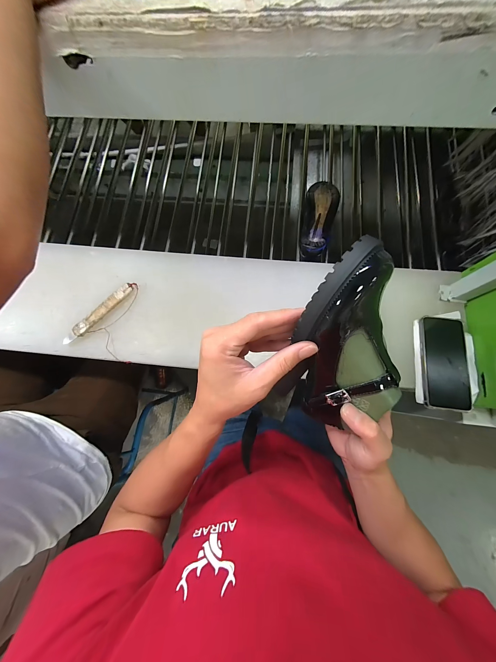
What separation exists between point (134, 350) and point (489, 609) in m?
0.58

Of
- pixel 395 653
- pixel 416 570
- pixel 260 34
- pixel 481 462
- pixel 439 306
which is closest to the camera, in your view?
pixel 395 653

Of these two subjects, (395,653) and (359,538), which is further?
(359,538)

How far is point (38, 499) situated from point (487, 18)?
80.2cm

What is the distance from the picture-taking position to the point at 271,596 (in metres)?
0.20

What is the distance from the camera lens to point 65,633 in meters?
0.19

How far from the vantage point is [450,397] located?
0.44 m

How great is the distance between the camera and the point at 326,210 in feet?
1.76

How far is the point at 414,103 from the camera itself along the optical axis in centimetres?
25.0

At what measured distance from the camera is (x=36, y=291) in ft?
1.67

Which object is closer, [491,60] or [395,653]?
[395,653]

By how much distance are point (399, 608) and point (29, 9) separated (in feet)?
2.03

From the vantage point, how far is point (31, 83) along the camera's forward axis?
205mm

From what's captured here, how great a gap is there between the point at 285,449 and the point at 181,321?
327mm

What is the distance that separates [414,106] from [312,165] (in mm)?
771

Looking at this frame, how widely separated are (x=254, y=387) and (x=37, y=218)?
0.26 meters

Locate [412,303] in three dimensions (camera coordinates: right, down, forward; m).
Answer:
(0.314, -0.052, 0.455)

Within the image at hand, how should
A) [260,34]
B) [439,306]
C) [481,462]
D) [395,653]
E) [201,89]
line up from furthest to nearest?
[481,462] > [439,306] > [201,89] > [260,34] > [395,653]

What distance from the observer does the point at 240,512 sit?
27.4 centimetres

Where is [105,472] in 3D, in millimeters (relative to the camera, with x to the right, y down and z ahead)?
(-326, 321, 543)

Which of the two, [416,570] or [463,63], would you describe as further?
[416,570]

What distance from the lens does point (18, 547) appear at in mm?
372

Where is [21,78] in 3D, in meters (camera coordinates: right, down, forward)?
(-0.187, -0.208, 0.196)
